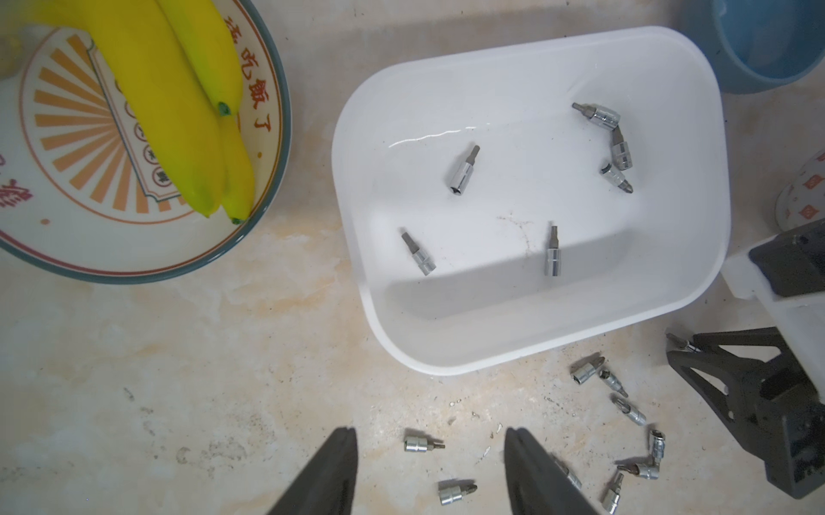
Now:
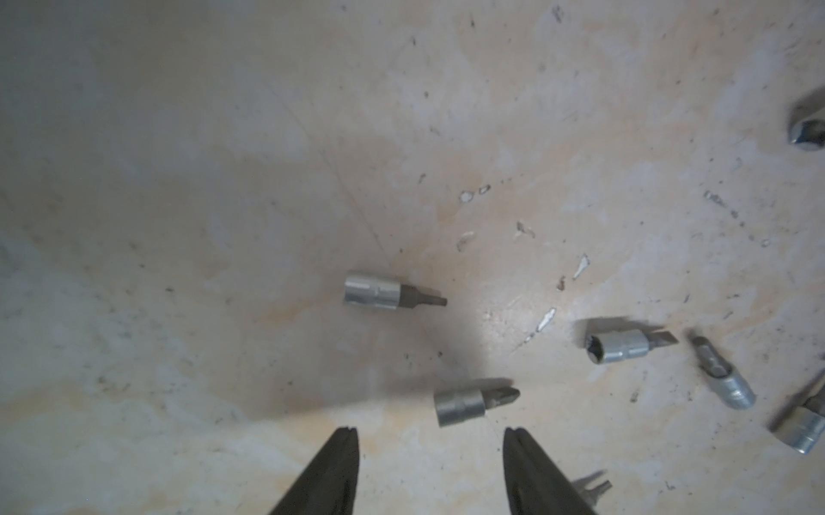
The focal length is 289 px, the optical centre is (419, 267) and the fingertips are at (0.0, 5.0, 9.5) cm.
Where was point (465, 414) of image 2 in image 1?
[453, 498]
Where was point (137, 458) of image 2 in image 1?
out of view
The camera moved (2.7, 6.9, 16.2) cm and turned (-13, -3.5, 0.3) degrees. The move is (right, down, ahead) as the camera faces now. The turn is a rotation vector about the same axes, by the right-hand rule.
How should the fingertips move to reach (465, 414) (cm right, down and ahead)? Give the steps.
Match in image 1: (453, 498)
Lens distortion: small
Corrected for the turn = (453, 498) rotated by (13, 3.5, -0.3) degrees = (466, 407)
Shift in y = 407 - 414 = -7 px, too small to triangulate
Depth ≈ 10.5 cm
Right of the camera ≈ 1.7 cm
Down from the camera ≈ 5.0 cm
Offset = (right, down, depth) - fingertips = (1.7, 5.0, 10.5) - (0.0, 5.0, 9.5) = (1.7, 0.0, 1.0) cm
If I closed now, would that point be between the fingertips? maybe
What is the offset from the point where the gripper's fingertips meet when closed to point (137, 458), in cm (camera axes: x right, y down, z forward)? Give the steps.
Match in image 1: out of view, so can't triangulate
Depth ≈ 10.8 cm
Right of the camera ≈ -10.6 cm
Down from the camera ≈ 6.7 cm
Offset = (right, down, depth) - fingertips = (-10.6, 6.7, 10.8) - (0.0, 5.0, 9.5) = (-10.6, 1.7, 1.3) cm
If I closed now, would that point be between the fingertips? no
